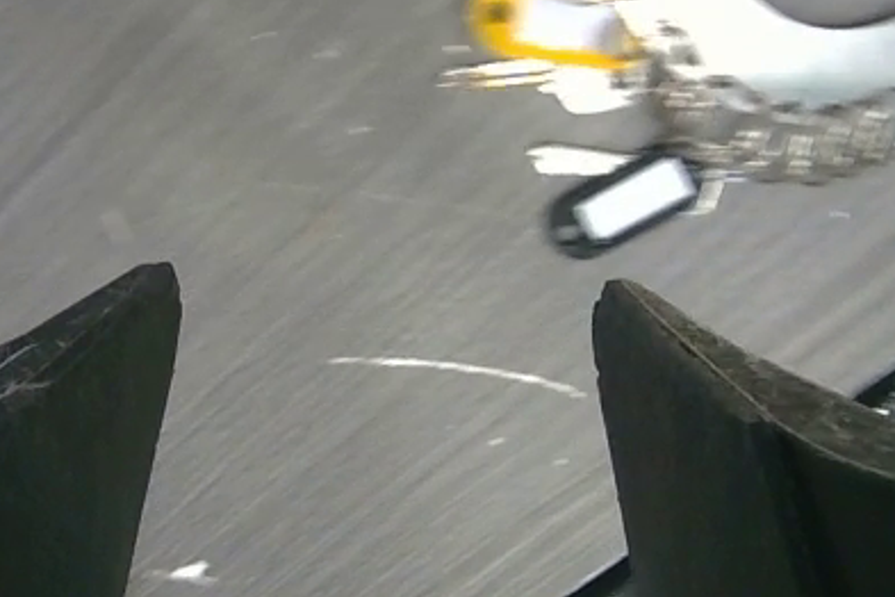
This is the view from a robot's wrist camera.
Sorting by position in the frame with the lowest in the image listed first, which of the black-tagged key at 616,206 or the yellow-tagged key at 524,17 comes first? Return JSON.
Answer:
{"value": "the black-tagged key"}
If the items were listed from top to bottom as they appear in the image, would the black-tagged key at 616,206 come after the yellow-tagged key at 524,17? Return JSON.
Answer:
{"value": "yes"}
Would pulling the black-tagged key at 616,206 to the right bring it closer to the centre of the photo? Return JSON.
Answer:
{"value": "no"}
